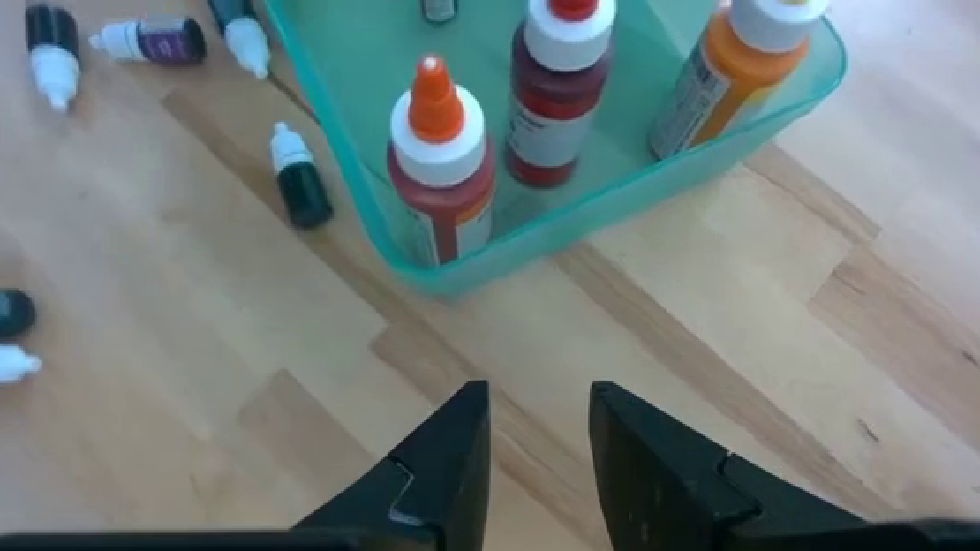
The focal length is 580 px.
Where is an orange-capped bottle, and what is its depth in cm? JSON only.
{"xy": [753, 46], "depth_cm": 19.0}
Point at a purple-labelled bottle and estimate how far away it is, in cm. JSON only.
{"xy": [165, 41], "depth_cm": 25.7}
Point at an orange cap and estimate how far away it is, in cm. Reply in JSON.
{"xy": [435, 105], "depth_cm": 15.1}
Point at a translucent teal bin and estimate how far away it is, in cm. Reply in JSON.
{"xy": [355, 41], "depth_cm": 27.8}
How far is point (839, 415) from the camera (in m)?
0.244
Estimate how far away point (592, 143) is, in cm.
27.0
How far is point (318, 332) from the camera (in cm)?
24.6
